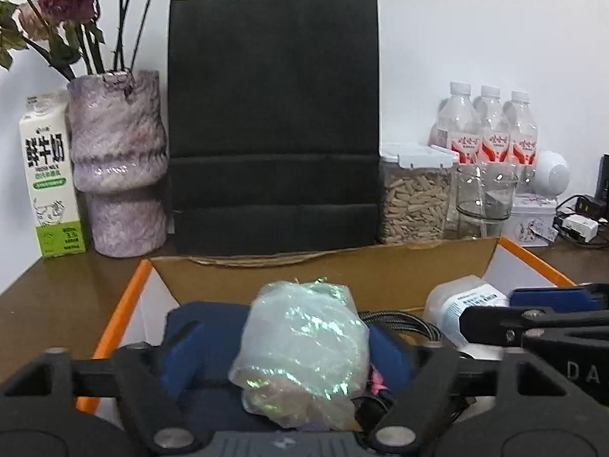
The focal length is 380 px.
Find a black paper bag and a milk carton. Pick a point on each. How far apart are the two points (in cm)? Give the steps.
Black paper bag: pixel (274, 123), depth ≈ 43.1 cm
Milk carton: pixel (51, 179), depth ≈ 44.5 cm
Gap in the image plane ≈ 31.3 cm
Depth gap = 44.5 − 43.1 = 1.4 cm
Distance = √(gap in the image plane² + depth gap²) = √(31.3² + 1.4²) = 31.3 cm
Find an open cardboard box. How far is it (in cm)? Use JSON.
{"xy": [330, 268], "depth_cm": 31.7}
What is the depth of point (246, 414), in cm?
15.8
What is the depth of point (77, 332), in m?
0.313
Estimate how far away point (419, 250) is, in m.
0.319
